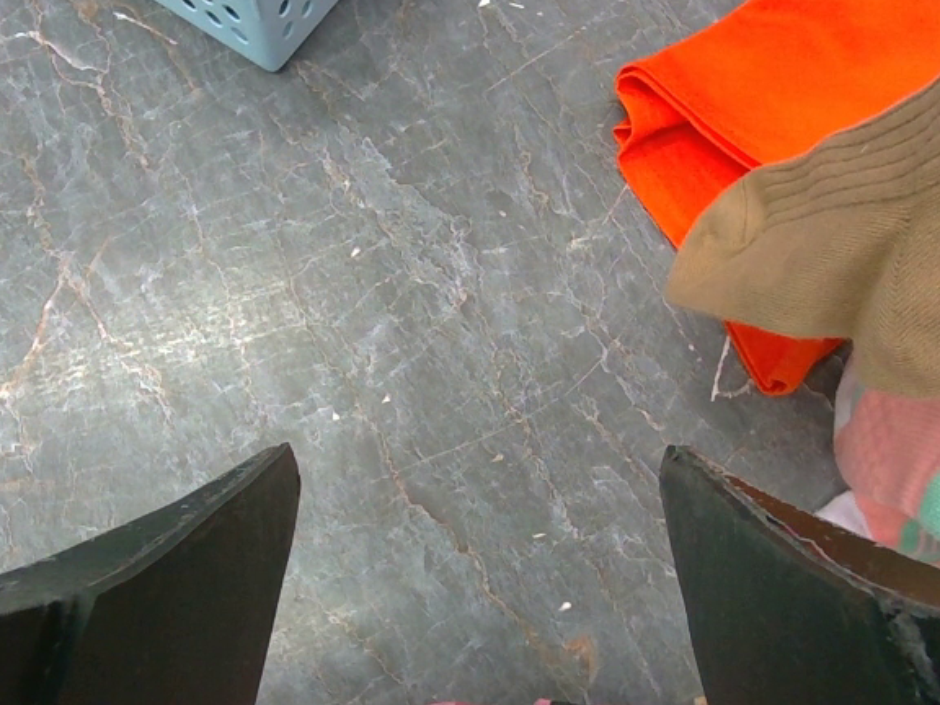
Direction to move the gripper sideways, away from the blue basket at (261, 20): right.
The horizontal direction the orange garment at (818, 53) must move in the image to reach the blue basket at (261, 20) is left.
